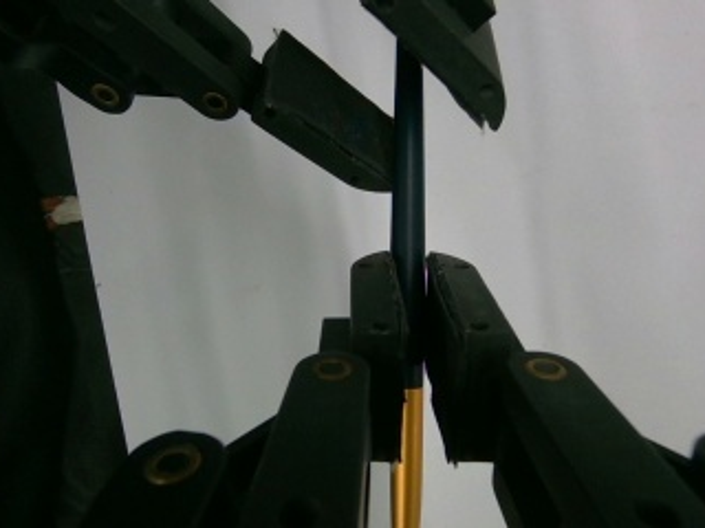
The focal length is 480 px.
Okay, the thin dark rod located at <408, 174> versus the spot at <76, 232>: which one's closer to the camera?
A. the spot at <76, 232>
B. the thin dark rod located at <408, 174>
B
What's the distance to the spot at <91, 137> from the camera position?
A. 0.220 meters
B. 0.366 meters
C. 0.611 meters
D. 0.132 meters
A
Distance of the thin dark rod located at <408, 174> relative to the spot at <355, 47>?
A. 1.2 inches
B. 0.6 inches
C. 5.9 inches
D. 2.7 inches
C
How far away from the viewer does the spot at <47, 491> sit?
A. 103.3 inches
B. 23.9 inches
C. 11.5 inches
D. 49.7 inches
C
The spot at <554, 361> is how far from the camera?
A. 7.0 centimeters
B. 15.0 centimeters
A
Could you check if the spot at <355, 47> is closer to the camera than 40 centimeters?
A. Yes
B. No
A
